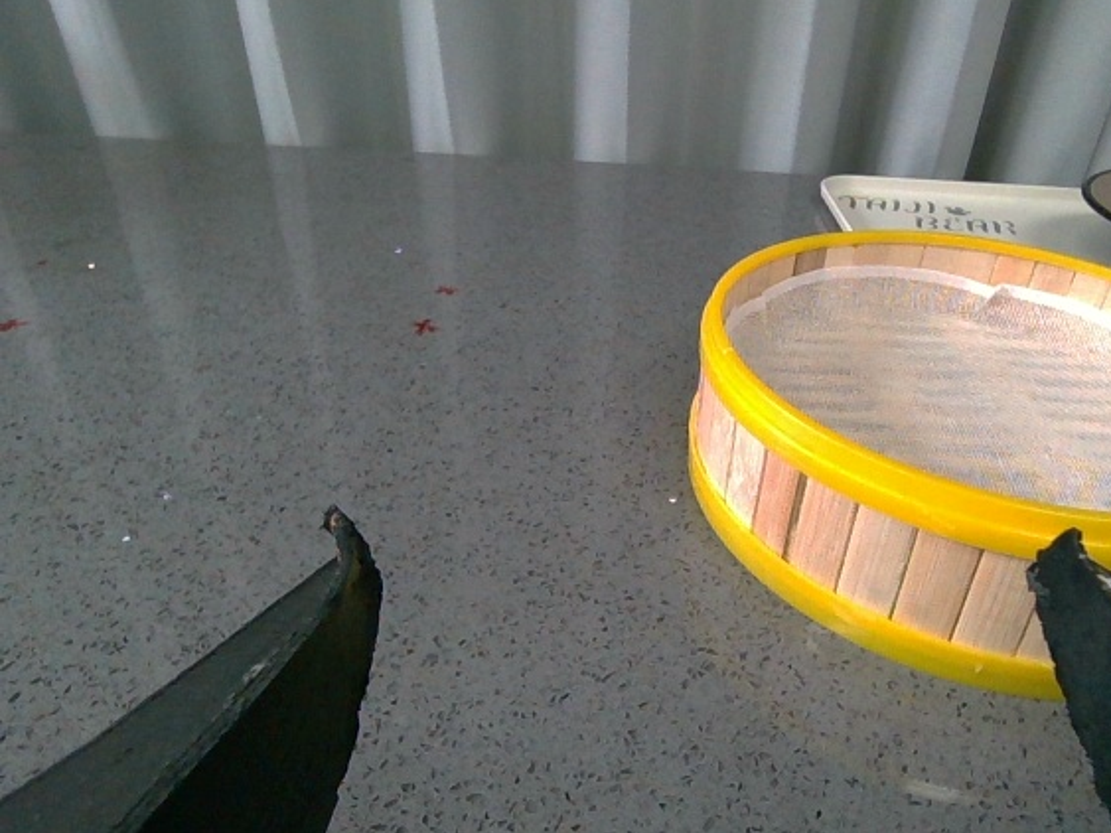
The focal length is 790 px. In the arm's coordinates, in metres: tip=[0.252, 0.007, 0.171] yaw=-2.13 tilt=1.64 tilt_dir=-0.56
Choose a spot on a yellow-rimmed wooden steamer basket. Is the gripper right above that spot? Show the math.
Yellow-rimmed wooden steamer basket: pixel (928, 514)
Going straight down, the gripper lands: below the image
Gap right in the image: about 0.075 m
Gap up in the image: about 0.099 m
Image right, in the arm's axes = (cos(yaw), sin(yaw)) = (cos(-2.13), sin(-2.13)) = (-0.531, -0.848)
Image up, in the arm's axes = (-sin(yaw), cos(yaw)) = (0.848, -0.531)
Move = gap right * image right + gap up * image up = 0.075 * (-0.531, -0.848) + 0.099 * (0.848, -0.531) = (0.044, -0.116) m
New position = tip + move = (0.252, 0.007) + (0.044, -0.116) = (0.296, -0.109) m
Distance to move = sqrt(0.044^2 + (-0.116)^2) = 0.124 m
Lined up (within 0.02 m)? 0.124 >= 0.02, so no
